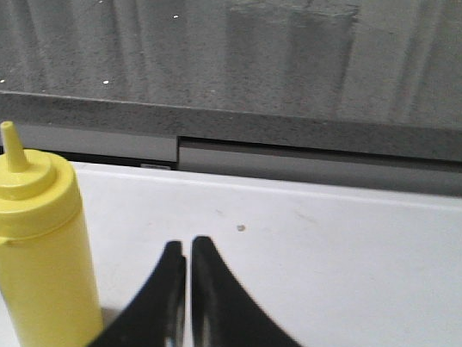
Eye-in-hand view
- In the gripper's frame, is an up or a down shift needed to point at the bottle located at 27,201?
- Down.
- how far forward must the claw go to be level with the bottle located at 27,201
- Roughly 11.2 cm.
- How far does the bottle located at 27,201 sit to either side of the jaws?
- 9.2 cm to the left.
